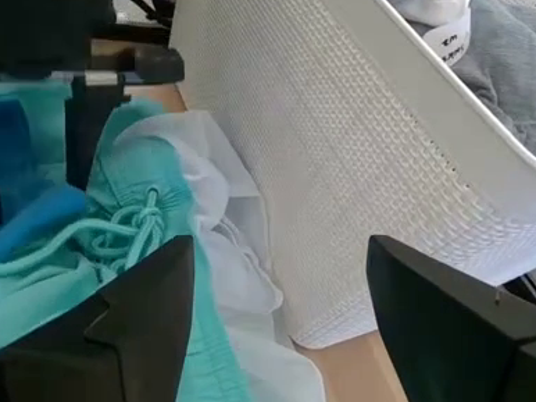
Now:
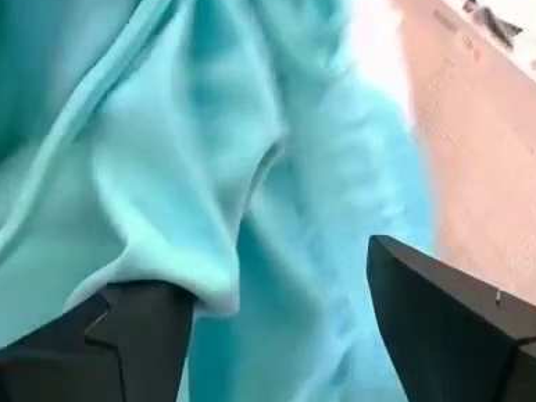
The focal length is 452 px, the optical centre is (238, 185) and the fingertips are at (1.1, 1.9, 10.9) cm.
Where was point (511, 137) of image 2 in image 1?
[319, 9]
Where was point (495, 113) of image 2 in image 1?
out of view
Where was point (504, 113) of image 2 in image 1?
out of view
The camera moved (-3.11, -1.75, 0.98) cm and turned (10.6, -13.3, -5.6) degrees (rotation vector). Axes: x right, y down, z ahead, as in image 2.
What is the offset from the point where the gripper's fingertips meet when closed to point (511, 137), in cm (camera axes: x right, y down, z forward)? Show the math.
Match in image 1: (319, 9)
Lens distortion: small
With the camera's turn undone = (319, 9) rotated by (-10.6, 13.3, 5.6) degrees = (440, 105)
Disparity in x = 440 - 511 = -71 px
Pixels from centre = 440 - 238 = 202 px
Depth = (focal length * move right - pixels from centre * move ahead) / disparity = (452 * (-3.11) - 202 * 0.98) / (-71) = (-1405.72 - 197.96) / (-71) = -1603.68 / (-71) = 22.6 cm
Right of the camera ≈ 13.8 cm
Down from the camera ≈ -2.4 cm
From the fingertips = (right, down, depth) - fingertips = (13.8, -2.4, 22.6) - (1.1, 1.9, 10.9) = (12.7, -4.3, 11.7) cm
Between the fingers? no
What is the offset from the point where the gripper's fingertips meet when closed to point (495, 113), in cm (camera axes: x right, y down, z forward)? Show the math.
Match in image 1: out of view, so can't triangulate
Estimated depth ≈ 22.8 cm
Right of the camera ≈ 13.1 cm
Down from the camera ≈ -3.7 cm
From the fingertips = (right, down, depth) - fingertips = (13.1, -3.7, 22.8) - (1.1, 1.9, 10.9) = (12.0, -5.6, 11.9) cm
Between the fingers? no
